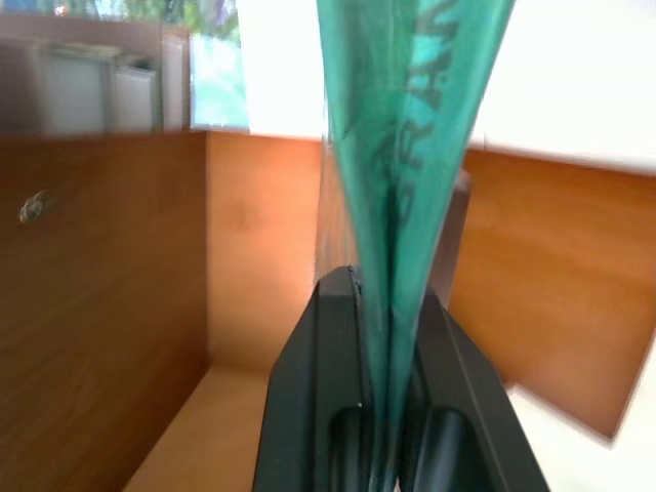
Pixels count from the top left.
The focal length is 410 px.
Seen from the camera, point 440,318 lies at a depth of 7 cm.
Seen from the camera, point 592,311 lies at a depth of 24 cm.
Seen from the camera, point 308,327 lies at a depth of 7 cm.
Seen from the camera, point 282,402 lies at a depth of 6 cm.
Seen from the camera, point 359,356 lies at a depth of 6 cm.
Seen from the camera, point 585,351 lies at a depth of 25 cm.
